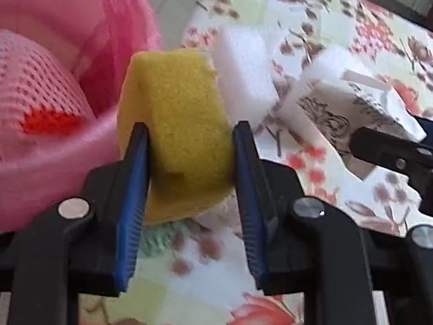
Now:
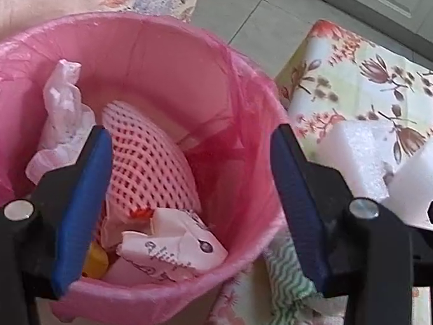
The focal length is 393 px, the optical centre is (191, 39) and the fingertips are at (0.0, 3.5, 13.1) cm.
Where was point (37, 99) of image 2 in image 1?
out of view
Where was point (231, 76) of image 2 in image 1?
out of view
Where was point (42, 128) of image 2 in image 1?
out of view
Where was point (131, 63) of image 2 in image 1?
out of view
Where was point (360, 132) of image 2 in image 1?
[247, 35]
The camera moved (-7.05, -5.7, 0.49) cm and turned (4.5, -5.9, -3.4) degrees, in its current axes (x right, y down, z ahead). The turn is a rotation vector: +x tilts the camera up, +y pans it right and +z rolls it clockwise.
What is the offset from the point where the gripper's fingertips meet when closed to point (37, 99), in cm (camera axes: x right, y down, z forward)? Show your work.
Same point in image 1: out of view, so can't triangulate
Depth ≈ 33.2 cm
Right of the camera ≈ -13.8 cm
Down from the camera ≈ 5.4 cm
From the fingertips = (right, down, depth) - fingertips = (-13.8, 5.4, 33.2) - (0.0, 3.5, 13.1) = (-13.8, 1.9, 20.1) cm
Between the fingers? no
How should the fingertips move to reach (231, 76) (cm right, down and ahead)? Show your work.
Same point in image 1: out of view, so can't triangulate
Depth ≈ 31.7 cm
Right of the camera = (x - centre x) × depth / focal length = (231 - 191) × 31.7 / 393 = 3.2 cm
Down from the camera = (y - centre y) × depth / focal length = (76 - 39) × 31.7 / 393 = 3.0 cm
From the fingertips = (right, down, depth) - fingertips = (3.2, 3.0, 31.7) - (0.0, 3.5, 13.1) = (3.2, -0.5, 18.6) cm
Between the fingers? no
